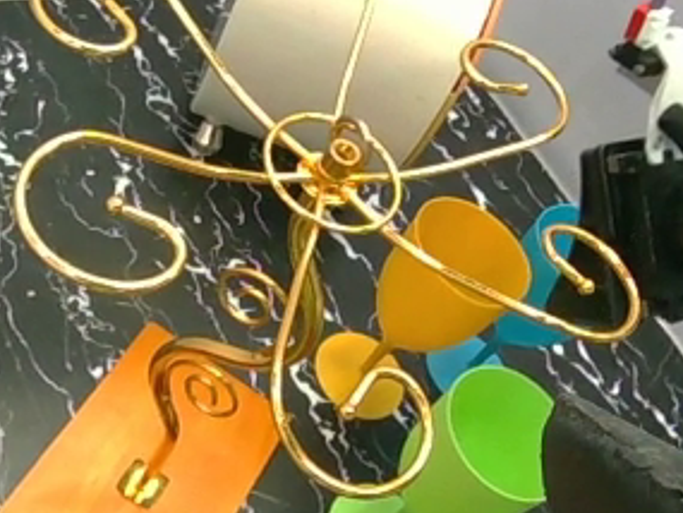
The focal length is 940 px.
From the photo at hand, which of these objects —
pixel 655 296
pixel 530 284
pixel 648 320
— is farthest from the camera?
pixel 648 320

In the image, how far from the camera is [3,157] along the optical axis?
0.691 m

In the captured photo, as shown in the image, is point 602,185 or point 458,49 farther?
point 458,49

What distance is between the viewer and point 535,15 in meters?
1.019

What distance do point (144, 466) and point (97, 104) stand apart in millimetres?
329

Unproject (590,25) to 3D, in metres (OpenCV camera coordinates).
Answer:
(0.248, -0.231, 0.966)

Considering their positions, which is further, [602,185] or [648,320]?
[648,320]

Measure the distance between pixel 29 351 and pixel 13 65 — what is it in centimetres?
26.6

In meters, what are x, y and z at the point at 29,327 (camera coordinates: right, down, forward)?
(-0.210, 0.048, 0.618)

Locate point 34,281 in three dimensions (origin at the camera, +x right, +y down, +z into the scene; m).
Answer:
(-0.214, 0.018, 0.640)

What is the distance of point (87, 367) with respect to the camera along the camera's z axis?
61.9cm

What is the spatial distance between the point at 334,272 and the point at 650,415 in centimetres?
30.8

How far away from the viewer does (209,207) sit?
0.751m

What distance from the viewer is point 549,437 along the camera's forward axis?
0.145m

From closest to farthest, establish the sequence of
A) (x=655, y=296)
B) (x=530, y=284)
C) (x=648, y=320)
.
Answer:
(x=655, y=296)
(x=530, y=284)
(x=648, y=320)

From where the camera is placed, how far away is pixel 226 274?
0.647m

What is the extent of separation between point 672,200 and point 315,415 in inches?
11.80

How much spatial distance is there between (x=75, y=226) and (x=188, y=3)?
0.302m

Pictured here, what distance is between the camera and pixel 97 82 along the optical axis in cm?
77.8

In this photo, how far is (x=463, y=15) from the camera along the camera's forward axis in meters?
0.652

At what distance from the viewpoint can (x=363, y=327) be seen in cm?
74.9

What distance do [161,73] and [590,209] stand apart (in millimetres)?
435
